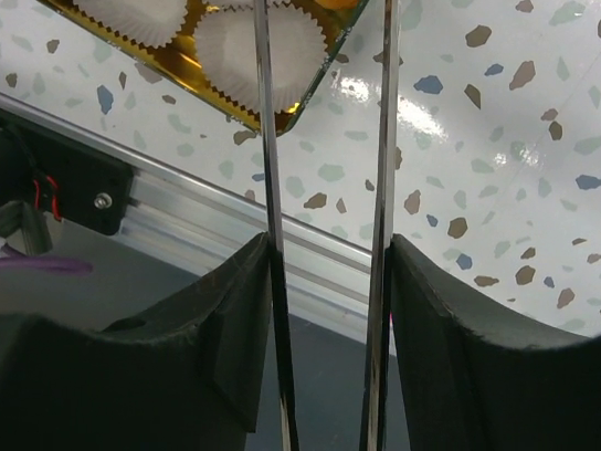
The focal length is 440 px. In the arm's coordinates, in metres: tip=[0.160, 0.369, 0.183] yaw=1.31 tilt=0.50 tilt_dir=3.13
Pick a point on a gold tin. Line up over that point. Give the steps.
Gold tin: at (175, 61)
Going straight down, the gripper lands at: (367, 124)
Gap right in the image ≈ -0.119 m
Gap up in the image ≈ 0.046 m
Image right, in the arm's axes = (cos(yaw), sin(yaw)) = (cos(1.31), sin(1.31)) = (0.258, 0.966)
Image up, in the arm's axes = (-sin(yaw), cos(yaw)) = (-0.966, 0.258)
Move = gap right × image right + gap up × image up = -0.119 × (0.258, 0.966) + 0.046 × (-0.966, 0.258) = (-0.075, -0.103) m
New position = tip + move = (0.160, 0.369) + (-0.075, -0.103) = (0.085, 0.266) m
Distance to move = √((-0.075)² + (-0.103)²) = 0.127 m
Lined up before the move (within 0.02 m)? 0.127 ≥ 0.02, so no
